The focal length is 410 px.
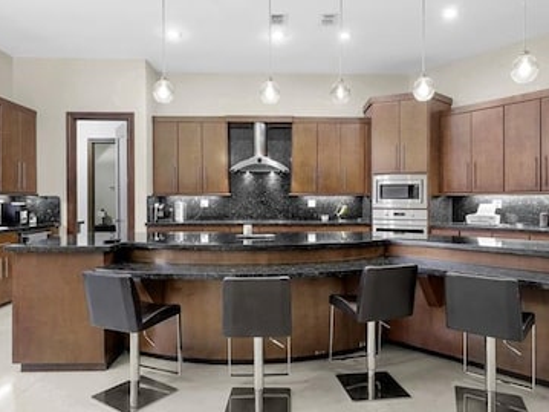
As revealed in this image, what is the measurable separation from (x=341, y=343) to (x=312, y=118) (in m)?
3.88

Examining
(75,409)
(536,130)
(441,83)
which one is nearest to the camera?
(75,409)

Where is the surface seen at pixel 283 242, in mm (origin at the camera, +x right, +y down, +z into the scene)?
(76, 289, 3232)

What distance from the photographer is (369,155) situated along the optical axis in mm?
6319

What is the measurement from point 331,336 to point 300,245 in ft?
2.33

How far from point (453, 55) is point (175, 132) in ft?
13.6

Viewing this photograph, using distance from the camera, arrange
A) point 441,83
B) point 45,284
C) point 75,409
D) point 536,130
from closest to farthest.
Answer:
point 75,409, point 45,284, point 536,130, point 441,83

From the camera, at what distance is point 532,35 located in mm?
5049

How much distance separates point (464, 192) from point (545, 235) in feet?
3.80

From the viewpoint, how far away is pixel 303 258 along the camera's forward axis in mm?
3127

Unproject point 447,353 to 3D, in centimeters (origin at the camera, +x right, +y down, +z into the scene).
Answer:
(138, 117, 325)

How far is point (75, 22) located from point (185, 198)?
9.30 ft

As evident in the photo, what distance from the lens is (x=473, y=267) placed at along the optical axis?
2.98m

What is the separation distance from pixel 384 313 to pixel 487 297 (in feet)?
1.95

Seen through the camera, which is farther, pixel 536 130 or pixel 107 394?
pixel 536 130

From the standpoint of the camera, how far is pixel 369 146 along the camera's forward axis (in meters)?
6.32

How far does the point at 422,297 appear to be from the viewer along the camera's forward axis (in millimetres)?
3401

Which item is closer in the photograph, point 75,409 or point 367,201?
point 75,409

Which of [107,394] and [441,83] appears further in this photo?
[441,83]

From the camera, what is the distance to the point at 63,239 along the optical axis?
3.51 metres

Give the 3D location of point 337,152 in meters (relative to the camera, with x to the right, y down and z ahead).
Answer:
(0.97, -0.82, 6.33)

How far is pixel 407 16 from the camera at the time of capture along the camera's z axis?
14.8ft

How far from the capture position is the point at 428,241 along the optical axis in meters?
3.37
